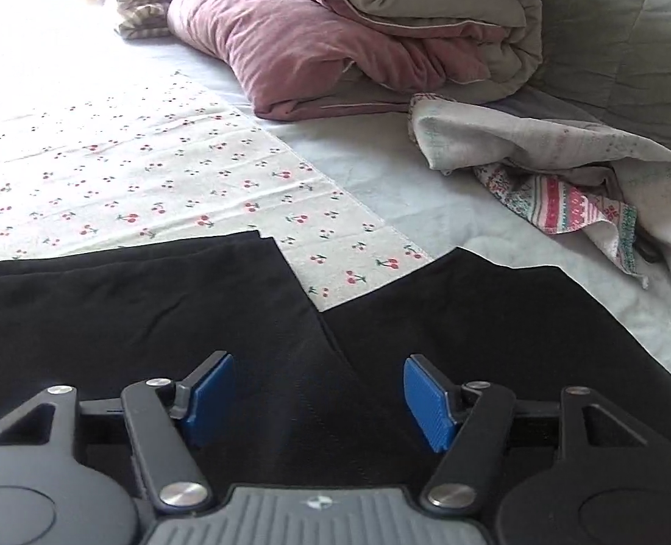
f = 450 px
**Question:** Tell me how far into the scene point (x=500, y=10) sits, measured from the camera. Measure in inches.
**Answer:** The depth is 22.8 inches.

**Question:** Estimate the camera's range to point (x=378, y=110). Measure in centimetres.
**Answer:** Approximately 59.3 centimetres.

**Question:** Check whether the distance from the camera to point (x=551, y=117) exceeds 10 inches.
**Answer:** Yes

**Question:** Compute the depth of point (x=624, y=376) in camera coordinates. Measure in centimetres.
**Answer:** About 25.4 centimetres from the camera.

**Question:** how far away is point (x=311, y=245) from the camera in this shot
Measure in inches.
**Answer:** It's about 13.7 inches away.

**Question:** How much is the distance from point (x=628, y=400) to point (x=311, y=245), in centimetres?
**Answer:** I get 25.4 centimetres.

